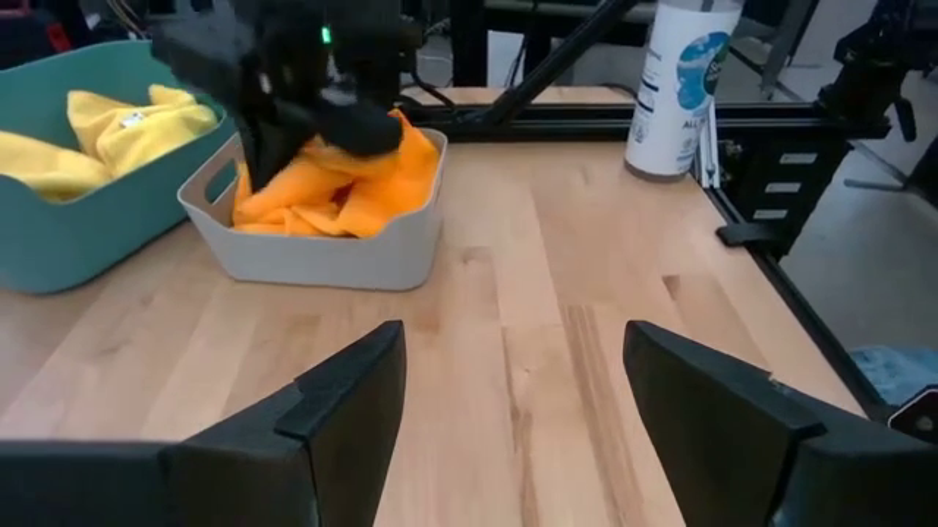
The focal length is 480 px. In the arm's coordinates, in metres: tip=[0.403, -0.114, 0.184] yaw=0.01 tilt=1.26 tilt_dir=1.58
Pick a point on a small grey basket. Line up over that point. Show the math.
Small grey basket: pixel (337, 252)
Where the gripper would land: below the image
Offset right in the image ≈ -0.113 m
Offset up in the image ≈ 0.221 m
Image right, in the arm's axes = (cos(yaw), sin(yaw)) = (cos(0.01), sin(0.01)) = (1.000, 0.010)
Image up, in the arm's axes = (-sin(yaw), cos(yaw)) = (-0.010, 1.000)
Move = offset right × image right + offset up × image up = -0.113 × (1.000, 0.010) + 0.221 × (-0.010, 1.000) = (-0.115, 0.220) m
Goal = tip + move = (0.403, -0.114) + (-0.115, 0.220) = (0.288, 0.106) m
Length of the move = √((-0.115)² + 0.220²) = 0.248 m
Lined up before moving (within 0.02 m)? 0.248 ≥ 0.02, so no
